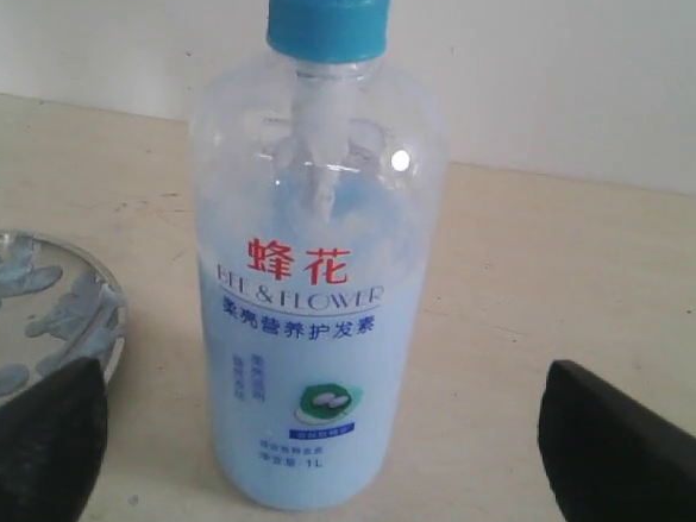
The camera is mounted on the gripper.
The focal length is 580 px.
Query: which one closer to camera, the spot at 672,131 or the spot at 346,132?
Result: the spot at 346,132
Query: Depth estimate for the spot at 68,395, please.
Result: ~10.0 cm
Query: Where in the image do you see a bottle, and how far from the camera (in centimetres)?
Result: 314,280, 17.6 cm
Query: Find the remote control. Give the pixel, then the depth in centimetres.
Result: not visible
